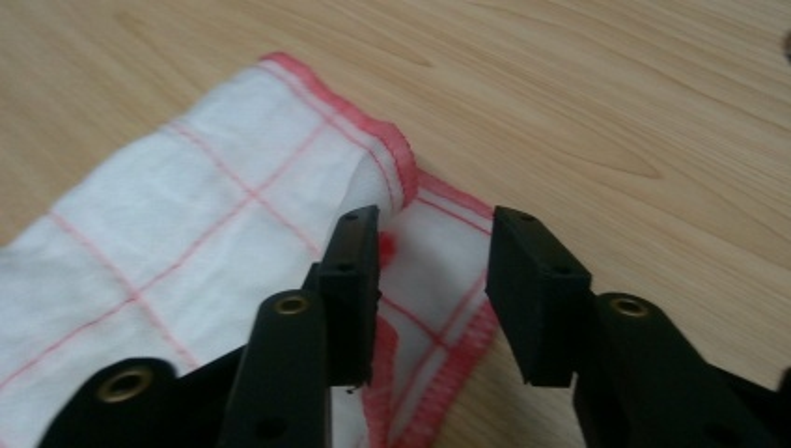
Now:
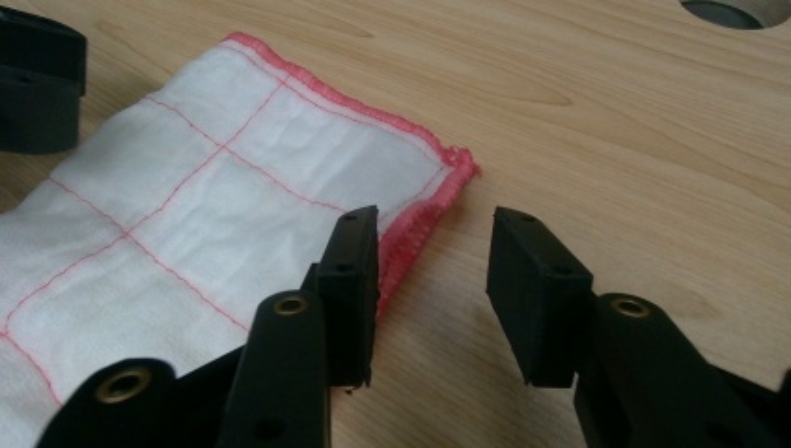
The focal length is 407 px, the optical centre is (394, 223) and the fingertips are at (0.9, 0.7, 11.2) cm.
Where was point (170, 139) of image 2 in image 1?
[194, 179]
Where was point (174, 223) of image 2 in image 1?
[192, 287]
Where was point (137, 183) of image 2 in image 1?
[151, 231]
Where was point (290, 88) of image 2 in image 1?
[336, 127]
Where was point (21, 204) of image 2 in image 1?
[11, 245]
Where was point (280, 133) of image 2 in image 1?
[321, 183]
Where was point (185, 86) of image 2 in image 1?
[216, 115]
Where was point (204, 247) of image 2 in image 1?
[223, 328]
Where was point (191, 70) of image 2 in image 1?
[223, 94]
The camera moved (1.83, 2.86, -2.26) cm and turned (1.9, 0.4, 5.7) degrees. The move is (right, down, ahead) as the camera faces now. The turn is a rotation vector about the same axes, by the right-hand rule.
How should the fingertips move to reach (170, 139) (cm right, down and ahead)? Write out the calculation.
Same point in image 1: (194, 179)
Lens distortion: small
Corrected for the turn = (194, 179) rotated by (-1.9, -0.4, -5.7) degrees = (188, 213)
Shift in y = 213 - 139 = 74 px
Pixels from centre = 213 - 223 = -10 px
Depth = (focal length * move down - pixels from centre * move ahead) / shift = (407 * 2.86 - (-10) * (-2.26)) / 74 = (1164.02 - 22.6) / 74 = 1141.42 / 74 = 15.4 cm
Right of the camera = (x - centre x) * depth / focal length = (170 - 394) * 15.4 / 407 = -8.5 cm
Down from the camera = (y - centre y) * depth / focal length = (139 - 223) * 15.4 / 407 = -3.2 cm
From the fingertips = (right, down, depth) - fingertips = (-8.5, -3.2, 15.4) - (0.9, 0.7, 11.2) = (-9.4, -3.9, 4.2) cm
Is that point where the fingertips would close? no
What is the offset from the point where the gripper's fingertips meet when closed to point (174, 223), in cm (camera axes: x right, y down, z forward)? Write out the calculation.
Same point in image 1: (192, 287)
Lens distortion: small
Corrected for the turn = (192, 287) rotated by (-1.9, -0.4, -5.7) degrees = (195, 321)
Shift in y = 321 - 223 = 98 px
Pixels from centre = 321 - 223 = 98 px
Depth = (focal length * move down - pixels from centre * move ahead) / shift = (407 * 2.86 - 98 * (-2.26)) / 98 = (1164.02 - (-221.48)) / 98 = 1385.5 / 98 = 14.1 cm
Right of the camera = (x - centre x) * depth / focal length = (174 - 394) * 14.1 / 407 = -7.6 cm
Down from the camera = (y - centre y) * depth / focal length = (223 - 223) * 14.1 / 407 = 0.0 cm
From the fingertips = (right, down, depth) - fingertips = (-7.6, 0.0, 14.1) - (0.9, 0.7, 11.2) = (-8.5, -0.7, 2.9) cm
Is that point where the fingertips would close? no
